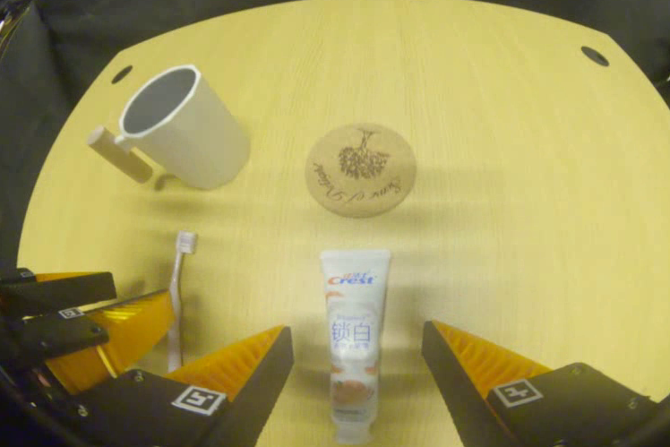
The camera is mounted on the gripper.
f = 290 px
**Tell me how far into the scene the white toothpaste tube sits, measured from the camera. In mm, please.**
About 141 millimeters

**the round cork coaster broader than 40 millimeters**
Yes

**Which one is closer up, the round cork coaster or the white cup?**
The white cup

**Please estimate how far the round cork coaster located at (363, 161) lies from the toothbrush located at (187, 237). In mm, please.**
About 168 millimeters

